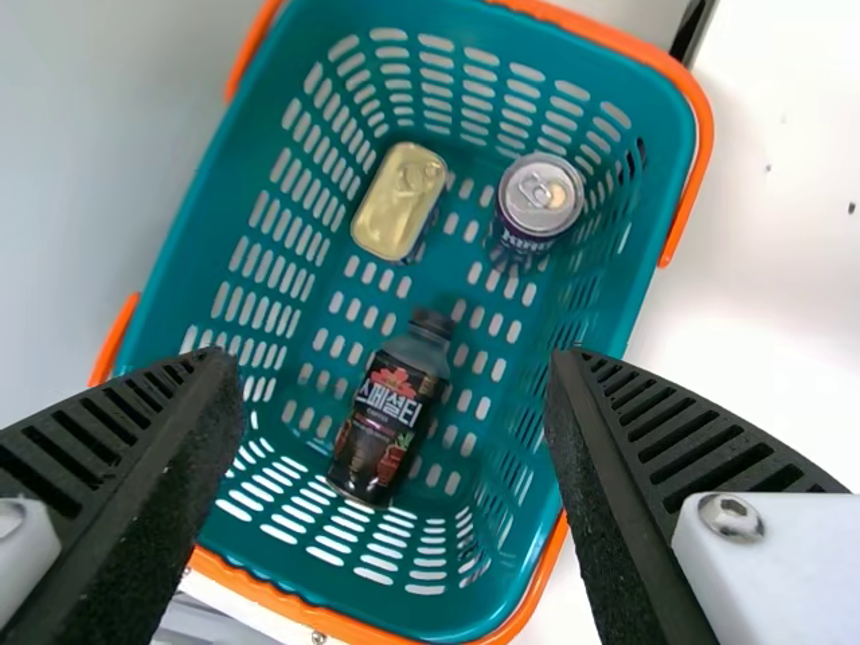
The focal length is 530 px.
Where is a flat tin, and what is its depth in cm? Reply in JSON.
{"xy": [401, 203], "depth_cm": 44.7}
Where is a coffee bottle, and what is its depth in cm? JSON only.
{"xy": [387, 421], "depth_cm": 40.9}
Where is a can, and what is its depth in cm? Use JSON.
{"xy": [540, 195], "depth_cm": 33.6}
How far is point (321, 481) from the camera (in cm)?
44.3
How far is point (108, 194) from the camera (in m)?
0.39
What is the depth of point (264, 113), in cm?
32.3
